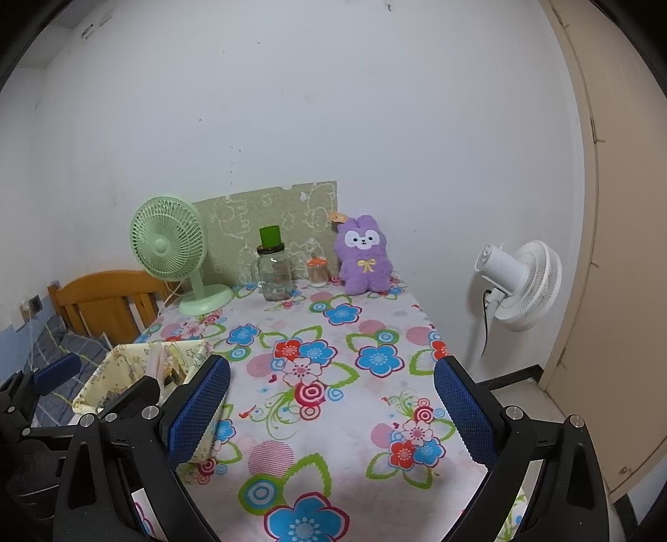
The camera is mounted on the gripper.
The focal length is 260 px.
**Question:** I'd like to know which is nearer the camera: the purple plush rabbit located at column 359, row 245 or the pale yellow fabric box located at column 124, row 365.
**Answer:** The closer one is the pale yellow fabric box.

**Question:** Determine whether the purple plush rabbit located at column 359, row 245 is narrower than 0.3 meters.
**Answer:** yes

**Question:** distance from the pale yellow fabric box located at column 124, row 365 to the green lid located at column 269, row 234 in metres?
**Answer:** Straight line: 0.439 meters.

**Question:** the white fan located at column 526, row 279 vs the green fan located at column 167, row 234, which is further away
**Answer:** It's the white fan.

